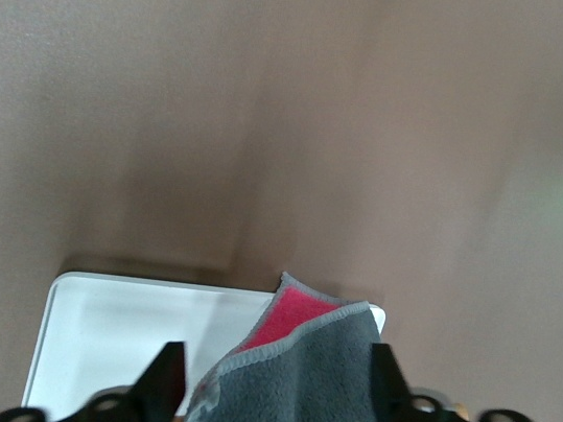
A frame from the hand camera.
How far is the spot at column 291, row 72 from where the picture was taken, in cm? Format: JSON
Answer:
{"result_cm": 26.5}
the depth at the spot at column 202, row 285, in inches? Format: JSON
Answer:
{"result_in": 10.7}
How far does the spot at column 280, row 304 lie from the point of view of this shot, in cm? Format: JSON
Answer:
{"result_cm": 28.1}
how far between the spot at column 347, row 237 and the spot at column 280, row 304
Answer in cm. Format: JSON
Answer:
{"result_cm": 7.5}
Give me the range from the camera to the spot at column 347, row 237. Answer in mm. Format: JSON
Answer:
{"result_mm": 313}
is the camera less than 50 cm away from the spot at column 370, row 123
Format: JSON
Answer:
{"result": true}
